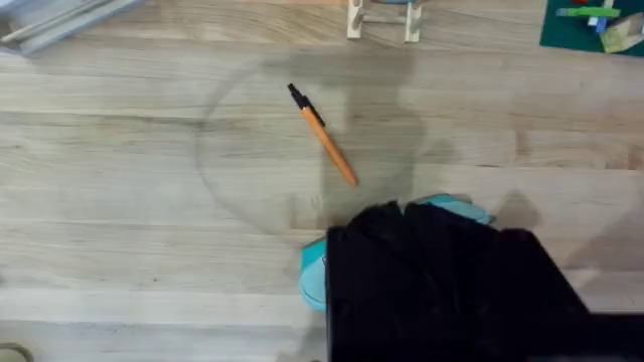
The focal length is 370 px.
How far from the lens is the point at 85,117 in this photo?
0.45 meters

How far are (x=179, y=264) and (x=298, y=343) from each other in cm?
19.2

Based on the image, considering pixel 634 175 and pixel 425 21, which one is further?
pixel 634 175

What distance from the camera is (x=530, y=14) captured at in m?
0.43

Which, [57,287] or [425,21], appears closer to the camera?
[425,21]

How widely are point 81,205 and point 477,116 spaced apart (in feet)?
1.67

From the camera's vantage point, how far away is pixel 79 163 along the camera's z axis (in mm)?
455

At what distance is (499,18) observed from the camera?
434 mm

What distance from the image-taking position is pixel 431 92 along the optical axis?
44.7 cm

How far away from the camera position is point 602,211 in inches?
18.75

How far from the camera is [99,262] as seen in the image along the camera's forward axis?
47.7 centimetres

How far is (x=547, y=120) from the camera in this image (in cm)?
45.5

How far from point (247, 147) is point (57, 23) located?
25.2 cm

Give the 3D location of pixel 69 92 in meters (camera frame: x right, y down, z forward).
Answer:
(-0.300, -0.112, 0.440)

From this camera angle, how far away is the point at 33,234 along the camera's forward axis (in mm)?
469

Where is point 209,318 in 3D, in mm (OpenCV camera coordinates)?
(-147, 179, 492)

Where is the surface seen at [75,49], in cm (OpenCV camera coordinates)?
(-28.7, -16.0, 43.3)

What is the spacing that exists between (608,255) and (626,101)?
0.20 meters

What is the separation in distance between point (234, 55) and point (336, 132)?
152 millimetres

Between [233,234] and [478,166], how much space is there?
32.4 centimetres

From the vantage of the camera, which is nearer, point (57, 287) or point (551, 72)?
point (551, 72)
